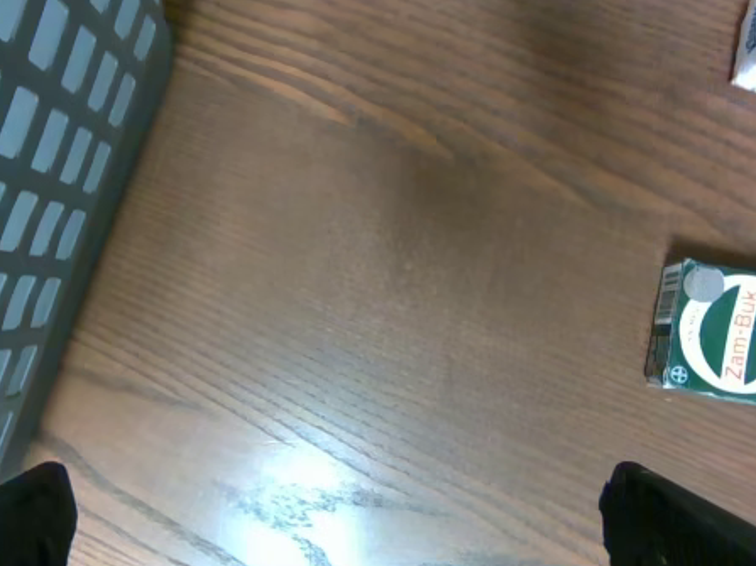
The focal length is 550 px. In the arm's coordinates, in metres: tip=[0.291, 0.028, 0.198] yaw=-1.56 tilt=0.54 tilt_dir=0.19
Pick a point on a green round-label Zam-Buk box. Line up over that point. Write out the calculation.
Green round-label Zam-Buk box: at (736, 316)
Going straight down, the gripper lands at: (369, 393)
Offset right in the picture: about 0.174 m
Offset up in the picture: about 0.041 m
Picture right, in the arm's axes = (cos(yaw), sin(yaw)) = (cos(-1.56), sin(-1.56)) = (0.011, -1.000)
Picture up, in the arm's axes = (-sin(yaw), cos(yaw)) = (1.000, 0.011)
Move = offset right * picture right + offset up * picture up = 0.174 * (0.011, -1.000) + 0.041 * (1.000, 0.011) = (0.043, -0.174) m
Target = tip + move = (0.291, 0.028) + (0.043, -0.174) = (0.334, -0.146) m
Distance to move = sqrt(0.043^2 + (-0.174)^2) = 0.179 m
Lined up to begin with (within 0.02 m)? 0.179 >= 0.02, so no
